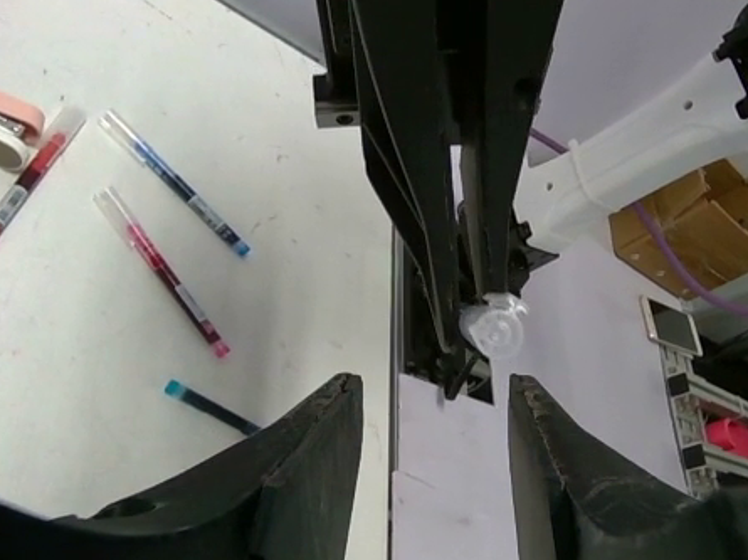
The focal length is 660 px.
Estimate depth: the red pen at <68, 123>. 0.458 metres
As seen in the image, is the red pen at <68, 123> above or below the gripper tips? Above
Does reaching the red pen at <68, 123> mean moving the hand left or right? Left
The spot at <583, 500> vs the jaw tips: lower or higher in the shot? Lower
